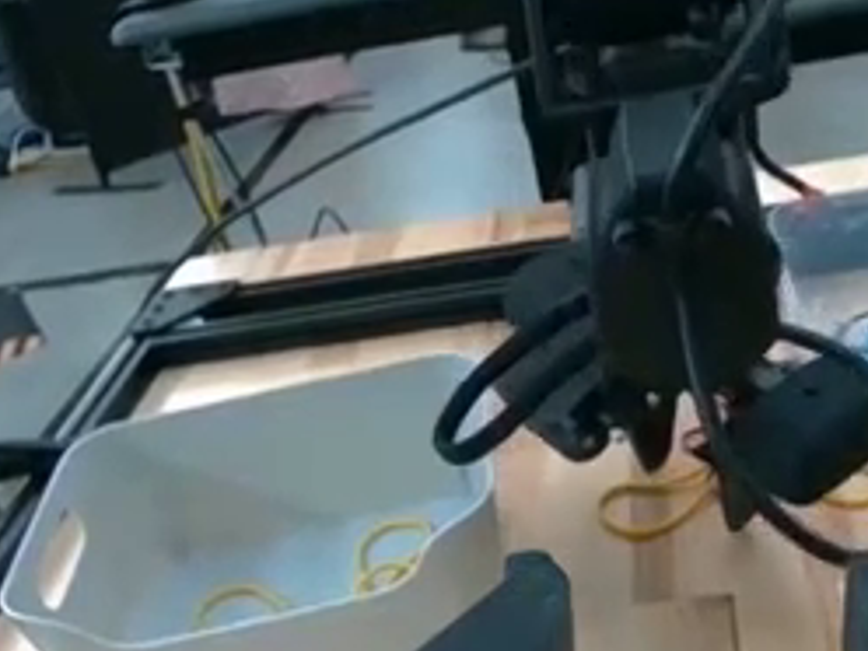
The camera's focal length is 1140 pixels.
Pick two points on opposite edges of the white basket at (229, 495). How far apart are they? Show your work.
Physical size ≈ 19.0 cm
Edge pixels: (6, 613), (491, 505)
Size in the image = √((491 - 6)² + (613 - 505)²) = 497 px
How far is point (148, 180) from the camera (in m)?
3.83
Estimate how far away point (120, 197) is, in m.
3.73
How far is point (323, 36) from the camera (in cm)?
102.8
